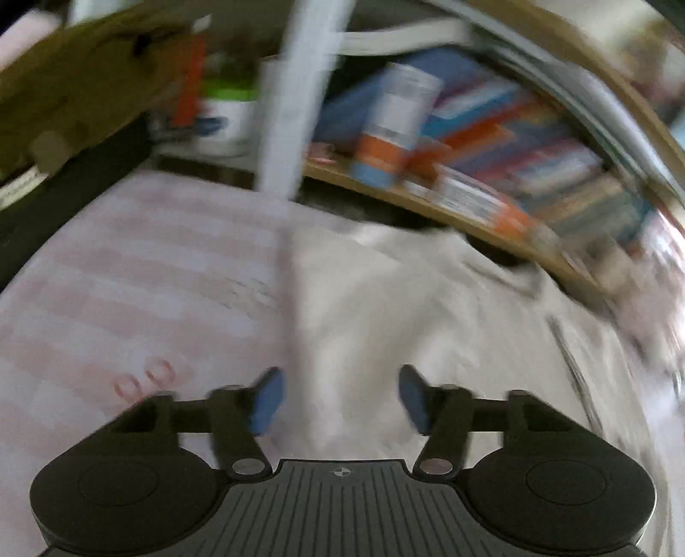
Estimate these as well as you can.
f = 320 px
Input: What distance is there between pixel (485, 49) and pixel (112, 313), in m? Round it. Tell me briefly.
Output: The straight-line distance between pixel (485, 49) and pixel (112, 313) is 0.46 m.
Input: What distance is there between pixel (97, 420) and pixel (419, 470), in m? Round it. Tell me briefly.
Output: The straight-line distance between pixel (97, 420) and pixel (419, 470) is 0.17 m.
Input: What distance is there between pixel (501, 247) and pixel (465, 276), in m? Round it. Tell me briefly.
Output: The straight-line distance between pixel (501, 247) and pixel (465, 276) is 0.13 m.
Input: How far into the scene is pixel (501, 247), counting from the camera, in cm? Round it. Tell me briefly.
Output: Pixel (501, 247) is at a depth of 42 cm.
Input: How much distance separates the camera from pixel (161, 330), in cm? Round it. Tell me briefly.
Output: The distance between the lens and pixel (161, 330) is 19 cm.
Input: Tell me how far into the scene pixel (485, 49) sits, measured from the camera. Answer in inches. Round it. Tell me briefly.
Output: The estimated depth of pixel (485, 49) from the camera is 11 in.
